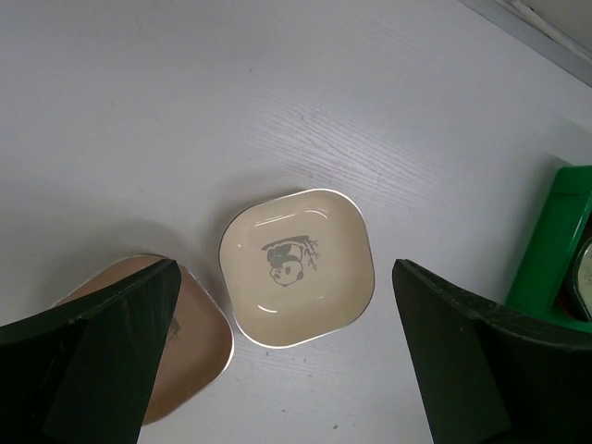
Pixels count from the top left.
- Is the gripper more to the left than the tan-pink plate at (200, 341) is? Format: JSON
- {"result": false}
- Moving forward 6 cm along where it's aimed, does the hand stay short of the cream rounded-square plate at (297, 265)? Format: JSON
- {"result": true}
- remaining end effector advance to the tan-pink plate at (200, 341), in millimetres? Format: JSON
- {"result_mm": 55}
